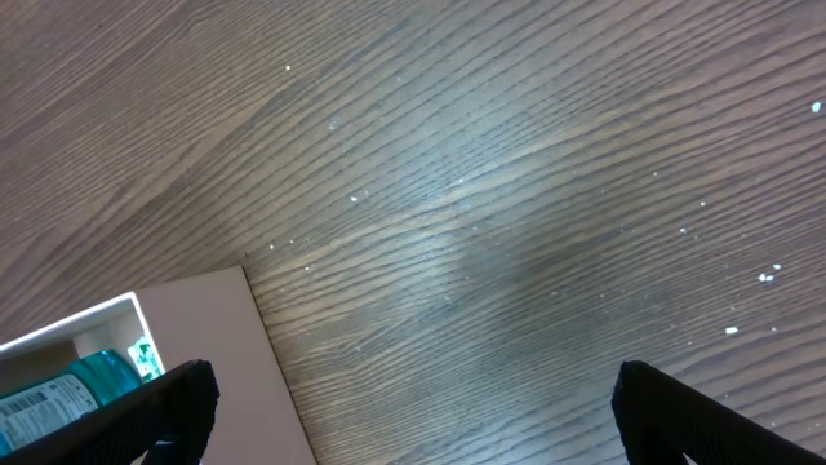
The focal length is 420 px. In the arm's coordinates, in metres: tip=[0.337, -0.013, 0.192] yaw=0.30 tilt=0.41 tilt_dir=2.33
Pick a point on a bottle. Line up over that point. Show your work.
Bottle: pixel (98, 379)
Spot straight below the gripper: (464, 262)
Error right in the image ~ -0.286 m
Error up in the image ~ -0.100 m
Image right, in the arm's axes = (cos(yaw), sin(yaw)) = (cos(0.30), sin(0.30)) = (0.955, 0.296)
Image up, in the arm's axes = (-sin(yaw), cos(yaw)) = (-0.296, 0.955)
Move = error right * image right + error up * image up = -0.286 * (0.955, 0.296) + (-0.100) * (-0.296, 0.955) = (-0.244, -0.180) m
Target = tip + move = (0.337, -0.013) + (-0.244, -0.180) = (0.093, -0.193) m
Length of the move = sqrt((-0.244)**2 + (-0.180)**2) = 0.303 m
Lined up before moving (within 0.02 m)? 0.303 >= 0.02, so no
